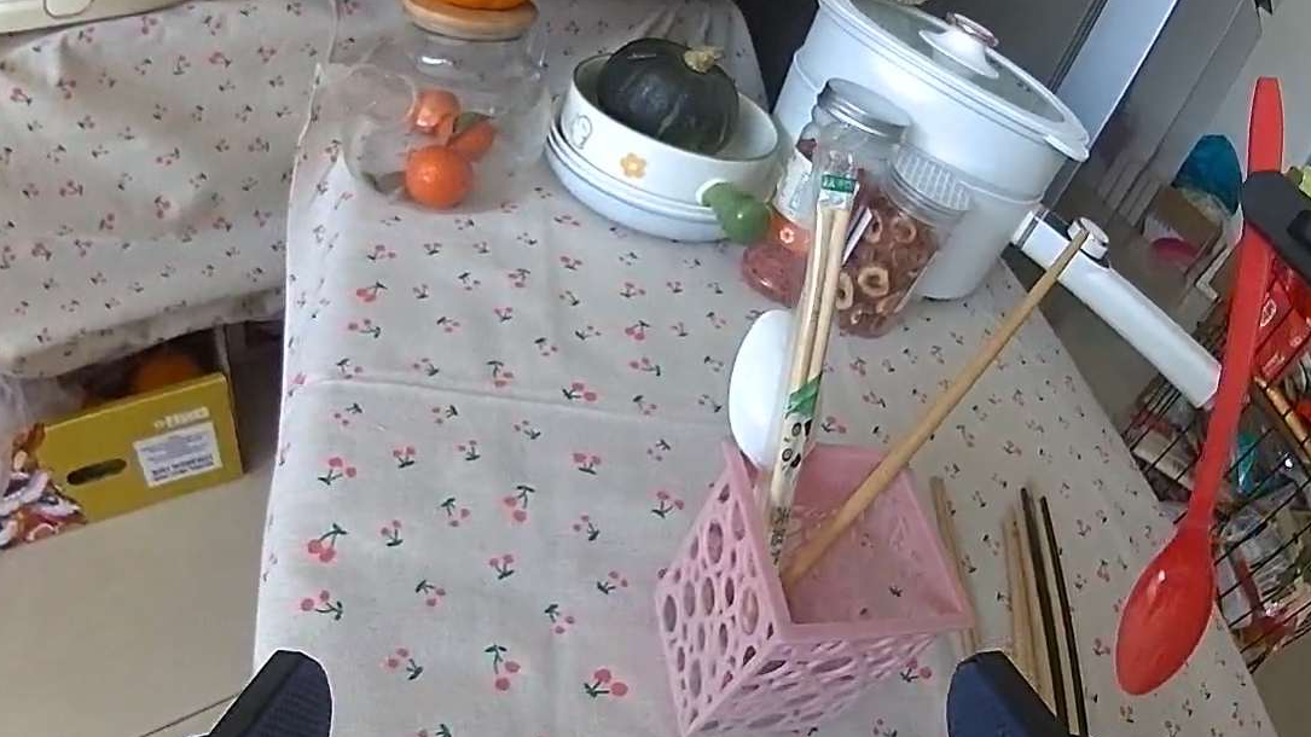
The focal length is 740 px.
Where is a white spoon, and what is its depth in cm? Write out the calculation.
Location: (770, 387)
Edges: (746, 457), (767, 310)
Apparent size = √((767 - 746)² + (457 - 310)²) = 148 px
Physical size ≈ 4.9 cm
Depth = focal length · physical size / apparent size = 740 · 4.9 / 148 = 24.5 cm
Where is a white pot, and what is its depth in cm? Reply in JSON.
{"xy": [933, 115], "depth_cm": 41.6}
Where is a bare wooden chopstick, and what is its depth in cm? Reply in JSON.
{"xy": [945, 405], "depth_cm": 25.3}
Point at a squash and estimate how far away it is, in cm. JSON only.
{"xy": [671, 129], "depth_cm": 44.3}
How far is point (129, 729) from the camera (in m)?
0.442
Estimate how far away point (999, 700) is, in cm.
9.2
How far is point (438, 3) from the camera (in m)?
0.358
